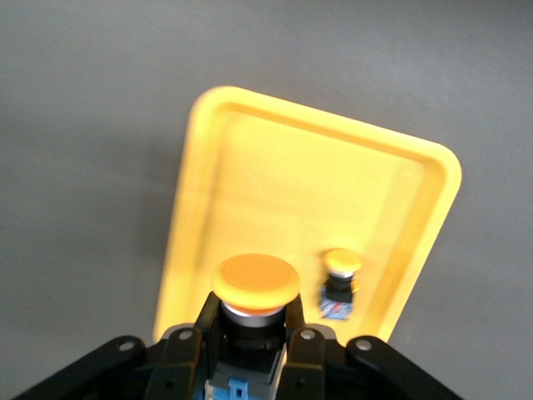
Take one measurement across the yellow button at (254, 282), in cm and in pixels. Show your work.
Real size ≈ 4.0 cm
Opposite edges: (212, 282), (299, 282)
Size in pixels = 299 - 212 = 87 px
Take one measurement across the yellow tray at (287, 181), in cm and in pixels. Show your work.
Real size ≈ 27.0 cm
Opposite edges: (174, 210), (428, 253)
Size in pixels = √((428 - 174)² + (253 - 210)²) = 258 px
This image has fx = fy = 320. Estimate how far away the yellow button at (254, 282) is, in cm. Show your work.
Depth = focal length × real size / size in pixels = 320 × 4.0 / 87 = 14.7 cm
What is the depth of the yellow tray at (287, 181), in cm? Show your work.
Depth = focal length × real size / size in pixels = 320 × 27.0 / 258 = 33.5 cm
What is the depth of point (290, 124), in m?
0.328
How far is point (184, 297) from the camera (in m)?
0.398
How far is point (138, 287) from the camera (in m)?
0.409
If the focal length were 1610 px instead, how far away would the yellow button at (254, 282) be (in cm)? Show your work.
Depth = focal length × real size / size in pixels = 1610 × 4.0 / 87 = 74.0 cm
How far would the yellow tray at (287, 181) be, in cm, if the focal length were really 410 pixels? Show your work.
Depth = focal length × real size / size in pixels = 410 × 27.0 / 258 = 42.9 cm
